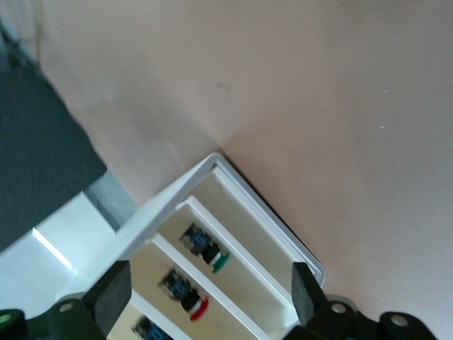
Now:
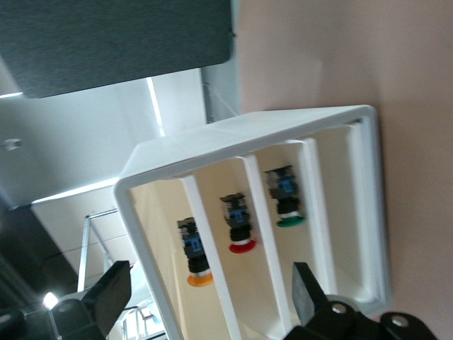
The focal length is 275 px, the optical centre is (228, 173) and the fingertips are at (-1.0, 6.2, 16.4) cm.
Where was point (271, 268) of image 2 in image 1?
[232, 312]
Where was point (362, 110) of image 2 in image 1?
[212, 158]
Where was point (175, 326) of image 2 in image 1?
out of view
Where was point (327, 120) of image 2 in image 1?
[193, 177]
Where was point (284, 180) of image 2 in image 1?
[195, 236]
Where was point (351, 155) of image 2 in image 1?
[227, 189]
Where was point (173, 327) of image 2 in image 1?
out of view
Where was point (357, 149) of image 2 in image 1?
[227, 183]
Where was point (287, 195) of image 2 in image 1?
[205, 246]
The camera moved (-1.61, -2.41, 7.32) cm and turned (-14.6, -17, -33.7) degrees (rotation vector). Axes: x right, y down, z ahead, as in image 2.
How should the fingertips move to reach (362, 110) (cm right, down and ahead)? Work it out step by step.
Match in image 1: (212, 158)
Lens distortion: small
With the camera's turn undone = (212, 158) rotated by (14.6, 17, 33.7) degrees = (325, 105)
Disparity in x = 325 - 362 = -37 px
Pixels from centre = 325 - 228 = 97 px
Depth = (focal length * move right - pixels from centre * move ahead) / disparity = (275 * (-1.61) - 97 * 7.32) / (-37) = (-442.75 - 710.04) / (-37) = -1152.79 / (-37) = 31.2 cm
Right of the camera = (x - centre x) * depth / focal length = (362 - 228) * 31.2 / 275 = 15.2 cm
Down from the camera = (y - centre y) * depth / focal length = (110 - 173) * 31.2 / 275 = -7.1 cm
Offset = (right, down, depth) - fingertips = (15.2, -7.1, 31.2) - (-1.0, 6.2, 16.4) = (16.2, -13.3, 14.8) cm
Would the fingertips close on that exact spot? no
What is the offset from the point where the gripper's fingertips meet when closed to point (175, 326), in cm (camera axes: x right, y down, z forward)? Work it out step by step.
Match in image 1: out of view, so can't triangulate
Depth ≈ 29.8 cm
Right of the camera = (x - centre x) * depth / focal length = (175 - 228) * 29.8 / 275 = -5.7 cm
Down from the camera = (y - centre y) * depth / focal length = (326 - 173) * 29.8 / 275 = 16.6 cm
Offset = (right, down, depth) - fingertips = (-5.7, 16.6, 29.8) - (-1.0, 6.2, 16.4) = (-4.7, 10.4, 13.4) cm
Would the fingertips close on that exact spot? no
